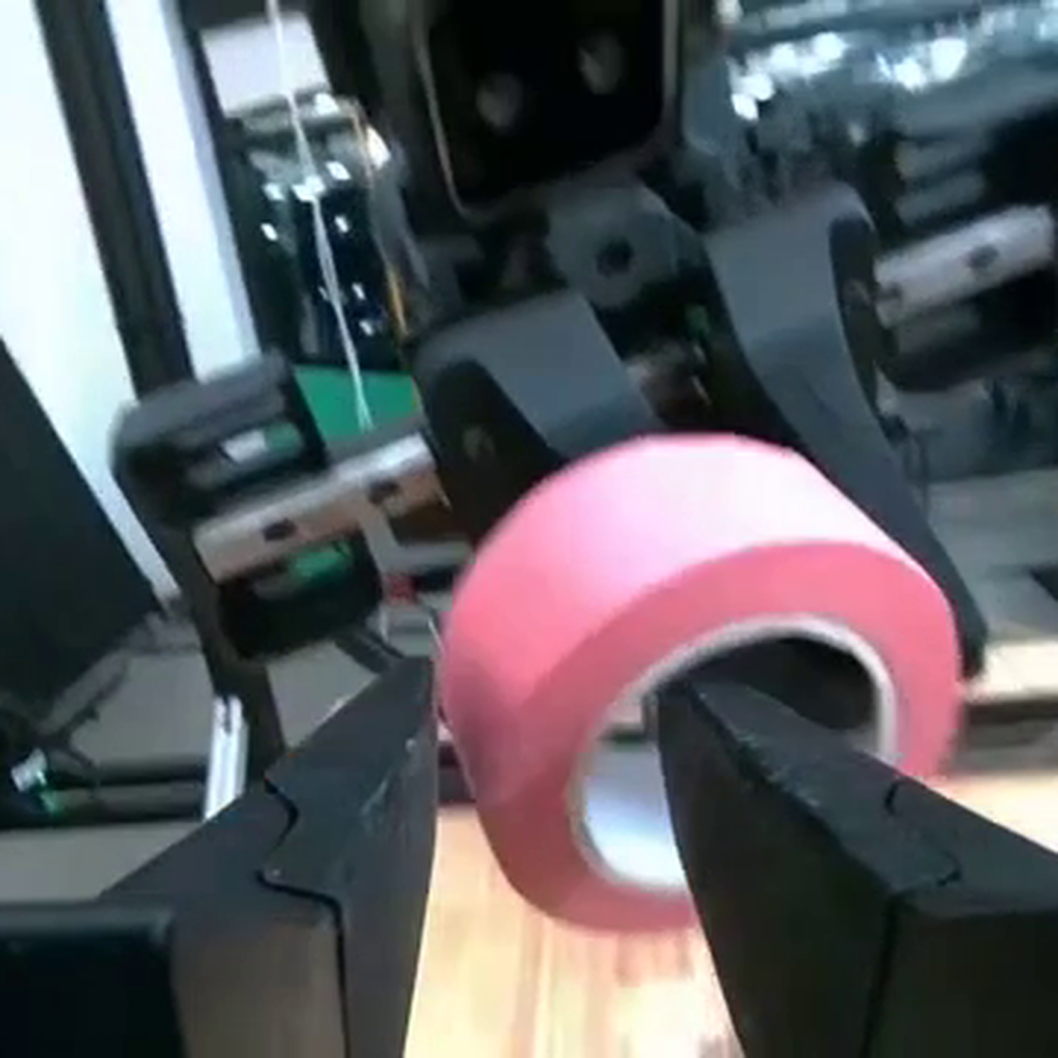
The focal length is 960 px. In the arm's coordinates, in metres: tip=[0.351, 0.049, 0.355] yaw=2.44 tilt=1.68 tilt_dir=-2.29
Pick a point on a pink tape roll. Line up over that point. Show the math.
Pink tape roll: at (692, 548)
Where the gripper would land: (563, 694)
Gap right in the image ≈ 0.014 m
Gap up in the image ≈ -0.014 m (measured in the arm's xy plane; from this camera angle, the point appears above the landing spot)
Image right, in the arm's axes = (cos(yaw), sin(yaw)) = (cos(2.44), sin(2.44)) = (-0.764, 0.645)
Image up, in the arm's axes = (-sin(yaw), cos(yaw)) = (-0.645, -0.764)
Move = gap right × image right + gap up × image up = 0.014 × (-0.764, 0.645) + (-0.014) × (-0.645, -0.764) = (-0.002, 0.020) m
New position = tip + move = (0.351, 0.049) + (-0.002, 0.020) = (0.349, 0.069) m
Distance to move = √((-0.002)² + 0.020²) = 0.02010 m
Already lined up (within 0.02 m)? 0.02010 ≥ 0.02, so no
